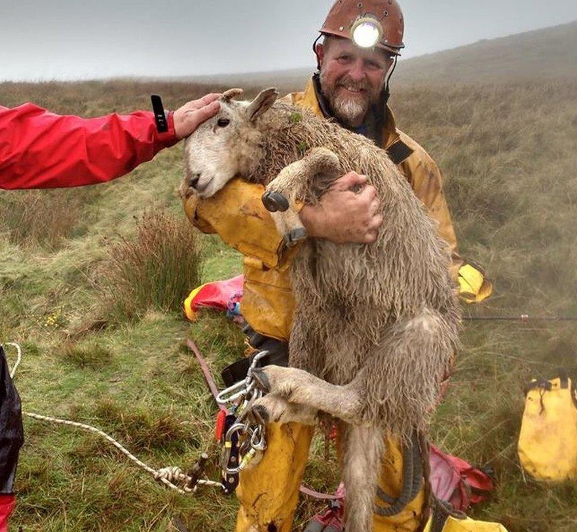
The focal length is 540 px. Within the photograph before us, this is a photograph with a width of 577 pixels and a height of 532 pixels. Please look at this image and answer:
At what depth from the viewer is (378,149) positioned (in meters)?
2.59

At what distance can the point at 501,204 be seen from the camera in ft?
24.9

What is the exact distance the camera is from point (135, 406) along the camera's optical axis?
15.1 feet

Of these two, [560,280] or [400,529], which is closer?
[400,529]

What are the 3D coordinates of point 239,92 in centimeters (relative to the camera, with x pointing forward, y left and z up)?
(258, 24, 84)

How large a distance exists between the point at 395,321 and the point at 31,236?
34.3 feet

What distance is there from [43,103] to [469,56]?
15.7 meters

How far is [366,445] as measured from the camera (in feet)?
8.42

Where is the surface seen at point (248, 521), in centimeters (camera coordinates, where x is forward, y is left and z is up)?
(276, 20, -130)

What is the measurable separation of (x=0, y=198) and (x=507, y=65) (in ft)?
37.3

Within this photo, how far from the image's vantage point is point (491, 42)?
6977 mm

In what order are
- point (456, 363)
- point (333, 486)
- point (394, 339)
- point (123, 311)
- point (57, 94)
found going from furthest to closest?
1. point (57, 94)
2. point (123, 311)
3. point (456, 363)
4. point (333, 486)
5. point (394, 339)

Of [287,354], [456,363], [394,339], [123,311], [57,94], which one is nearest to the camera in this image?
[394,339]

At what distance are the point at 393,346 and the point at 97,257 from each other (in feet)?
25.7

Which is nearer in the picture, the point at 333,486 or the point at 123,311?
the point at 333,486

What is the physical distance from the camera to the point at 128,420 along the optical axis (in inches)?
171

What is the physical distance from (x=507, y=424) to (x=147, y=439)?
2.77 metres

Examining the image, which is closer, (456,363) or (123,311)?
(456,363)

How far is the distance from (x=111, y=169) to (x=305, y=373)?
4.16 ft

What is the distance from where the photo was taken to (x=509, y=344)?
5.11m

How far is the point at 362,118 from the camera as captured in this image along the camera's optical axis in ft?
9.98

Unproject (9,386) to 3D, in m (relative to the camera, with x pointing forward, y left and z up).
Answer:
(2.88, 1.50, -0.65)

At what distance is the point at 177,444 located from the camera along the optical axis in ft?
14.1
